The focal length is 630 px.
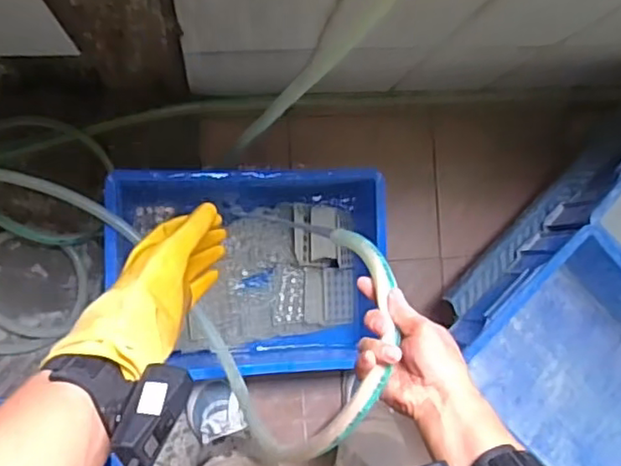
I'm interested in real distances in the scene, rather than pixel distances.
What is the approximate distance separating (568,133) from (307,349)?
70.6cm

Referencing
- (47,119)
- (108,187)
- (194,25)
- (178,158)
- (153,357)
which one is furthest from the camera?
(178,158)

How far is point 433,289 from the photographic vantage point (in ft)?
4.348

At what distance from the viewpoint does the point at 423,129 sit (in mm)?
1314

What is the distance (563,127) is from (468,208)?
25.3 cm

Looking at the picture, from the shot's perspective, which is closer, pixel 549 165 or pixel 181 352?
pixel 181 352

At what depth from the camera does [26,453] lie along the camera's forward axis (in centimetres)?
35.7

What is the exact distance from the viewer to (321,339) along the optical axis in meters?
1.194

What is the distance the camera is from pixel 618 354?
1198 millimetres

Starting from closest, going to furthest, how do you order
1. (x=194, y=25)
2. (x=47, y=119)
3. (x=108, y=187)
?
1. (x=194, y=25)
2. (x=108, y=187)
3. (x=47, y=119)

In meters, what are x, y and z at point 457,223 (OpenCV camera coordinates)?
(0.313, -0.021, 1.336)

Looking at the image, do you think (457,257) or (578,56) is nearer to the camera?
(578,56)

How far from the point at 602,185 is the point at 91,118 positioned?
972 mm

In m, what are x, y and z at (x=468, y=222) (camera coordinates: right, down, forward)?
(0.340, -0.022, 1.341)

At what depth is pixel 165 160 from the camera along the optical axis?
1.236 meters

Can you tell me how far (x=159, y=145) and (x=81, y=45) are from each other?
32.8cm

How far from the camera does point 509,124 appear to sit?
1.312 meters

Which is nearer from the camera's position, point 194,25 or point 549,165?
point 194,25

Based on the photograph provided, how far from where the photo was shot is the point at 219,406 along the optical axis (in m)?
1.173

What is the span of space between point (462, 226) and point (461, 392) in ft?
2.872

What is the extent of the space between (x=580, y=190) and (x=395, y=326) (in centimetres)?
77.0

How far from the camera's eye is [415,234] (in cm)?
134.7

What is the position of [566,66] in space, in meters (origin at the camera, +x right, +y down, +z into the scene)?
(0.492, -0.320, 1.205)
